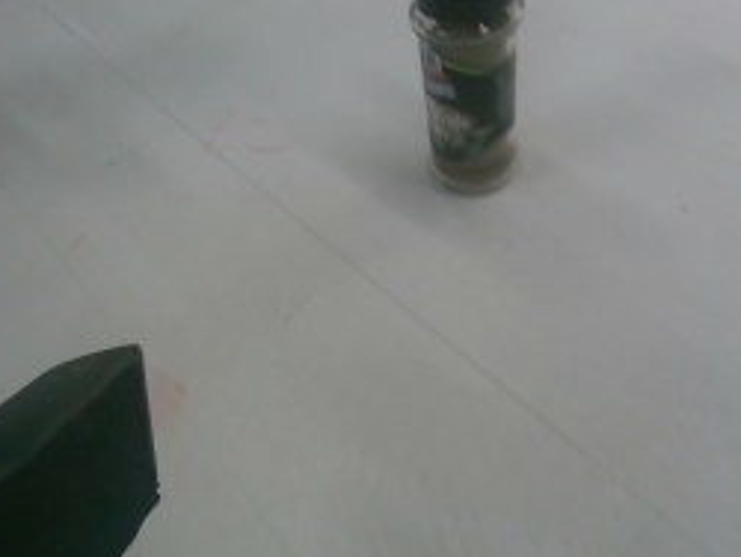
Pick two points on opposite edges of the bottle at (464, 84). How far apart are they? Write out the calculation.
Physical size ≈ 3.5 cm
Edge pixels: (425, 84), (514, 84)
Size in pixels = 514 - 425 = 89 px
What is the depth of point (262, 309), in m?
0.270
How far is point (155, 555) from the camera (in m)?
0.215
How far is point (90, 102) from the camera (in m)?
0.373
